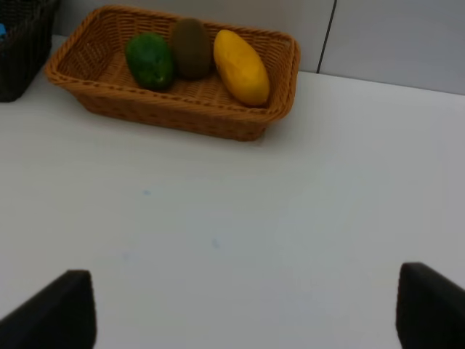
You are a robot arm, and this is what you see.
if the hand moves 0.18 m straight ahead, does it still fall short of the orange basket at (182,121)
yes
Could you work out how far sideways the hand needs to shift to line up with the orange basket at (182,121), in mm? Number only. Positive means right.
-54
